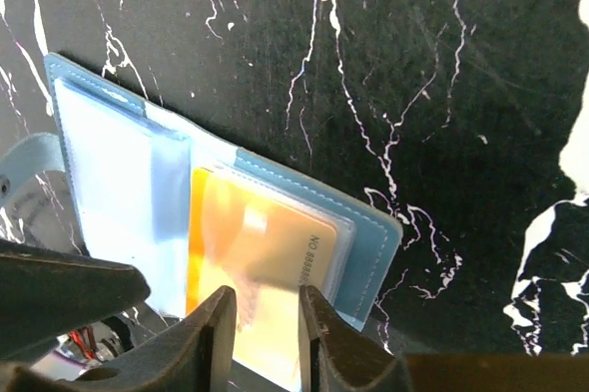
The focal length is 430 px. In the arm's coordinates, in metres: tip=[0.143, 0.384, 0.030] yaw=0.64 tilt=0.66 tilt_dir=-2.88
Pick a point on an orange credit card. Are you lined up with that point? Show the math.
Orange credit card: at (261, 244)
Going straight down, the gripper lands at: (277, 282)
Error right in the image ~ -0.008 m
Error up in the image ~ 0.013 m
Image right, in the arm's axes = (cos(yaw), sin(yaw)) = (cos(0.64), sin(0.64)) = (0.802, 0.597)
Image up, in the arm's axes = (-sin(yaw), cos(yaw)) = (-0.597, 0.802)
Move = error right * image right + error up * image up = -0.008 * (0.802, 0.597) + 0.013 * (-0.597, 0.802) = (-0.014, 0.006) m
Goal = tip + move = (0.143, 0.384) + (-0.014, 0.006) = (0.129, 0.390) m
Distance to move = sqrt((-0.014)**2 + 0.006**2) = 0.015 m
Lined up (within 0.02 m)? 0.015 < 0.02, so yes
